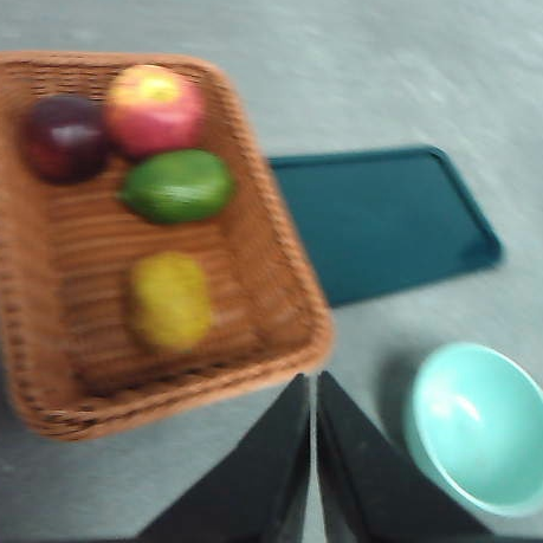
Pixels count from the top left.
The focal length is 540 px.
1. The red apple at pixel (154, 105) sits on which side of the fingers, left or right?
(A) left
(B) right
(A) left
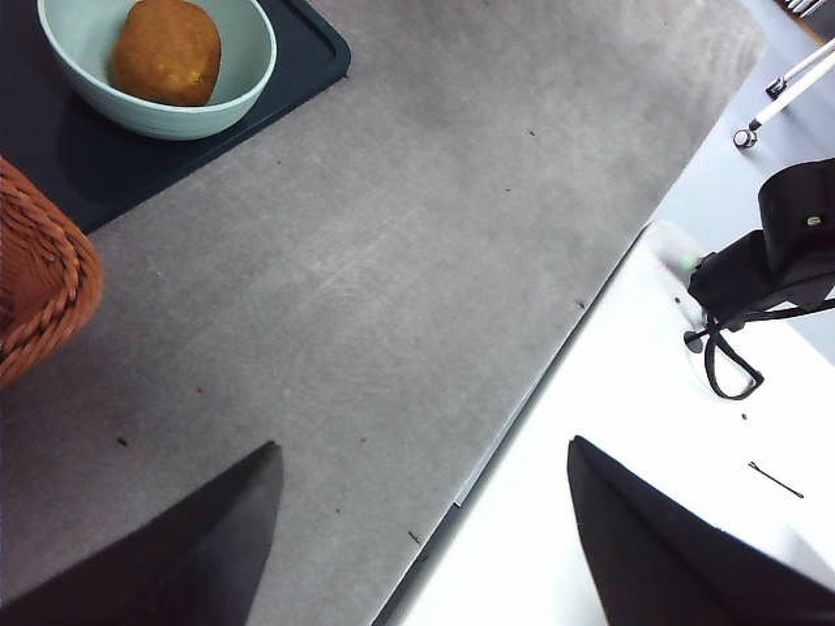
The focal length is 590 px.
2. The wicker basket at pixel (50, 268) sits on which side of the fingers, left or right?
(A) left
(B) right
(A) left
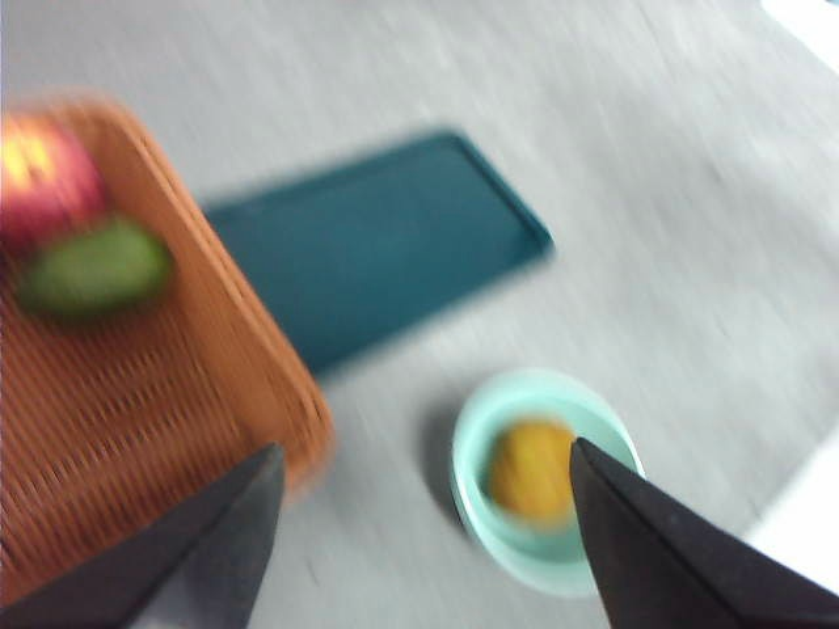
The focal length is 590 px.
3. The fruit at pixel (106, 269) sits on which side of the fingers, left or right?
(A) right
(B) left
(B) left
